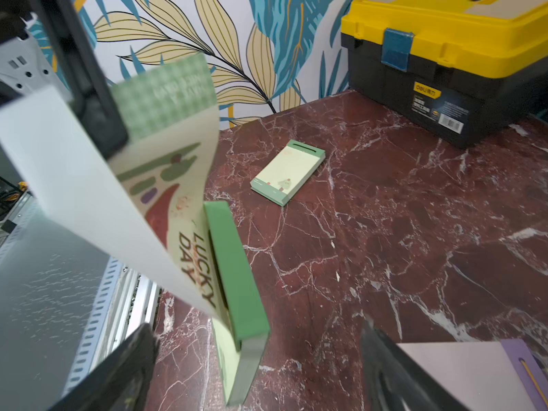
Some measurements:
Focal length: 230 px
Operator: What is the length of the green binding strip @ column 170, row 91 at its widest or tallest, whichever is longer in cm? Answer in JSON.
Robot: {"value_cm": 2.9}
